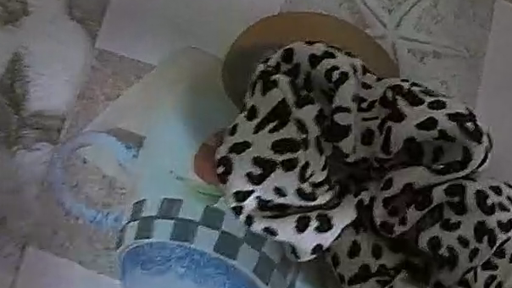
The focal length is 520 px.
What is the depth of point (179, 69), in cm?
14.8
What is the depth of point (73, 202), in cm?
14.2
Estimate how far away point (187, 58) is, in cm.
14.9
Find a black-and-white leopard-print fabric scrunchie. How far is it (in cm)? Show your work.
Location: (345, 163)
Edges: (325, 254), (482, 127)
Size in the image = sqrt((482 - 325)**2 + (254 - 127)**2) = 202 px
True size ~ 5.1 cm
Depth = focal length * true size / size in the image = 520 * 5.1 / 202 = 13.1 cm
